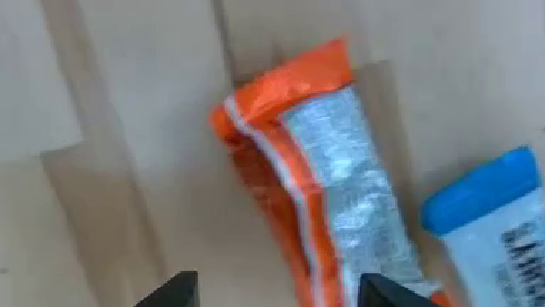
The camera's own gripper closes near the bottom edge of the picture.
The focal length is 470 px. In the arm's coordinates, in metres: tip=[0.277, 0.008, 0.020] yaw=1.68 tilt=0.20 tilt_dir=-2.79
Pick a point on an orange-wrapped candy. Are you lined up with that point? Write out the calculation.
Orange-wrapped candy: pixel (328, 202)
Spot straight below the gripper: (289, 279)
Error right in the image ~ 0.009 m
Error up in the image ~ 0.021 m
Image right, in the arm's axes = (cos(yaw), sin(yaw)) = (cos(1.68), sin(1.68)) = (-0.109, 0.994)
Image up, in the arm's axes = (-sin(yaw), cos(yaw)) = (-0.994, -0.109)
Move = error right * image right + error up * image up = 0.009 * (-0.109, 0.994) + 0.021 * (-0.994, -0.109) = (-0.022, 0.007) m
Target = tip + move = (0.277, 0.008) + (-0.022, 0.007) = (0.255, 0.015) m
Length of the move = sqrt((-0.022)**2 + 0.007**2) = 0.023 m
Lined up (within 0.02 m)? 0.023 >= 0.02, so no
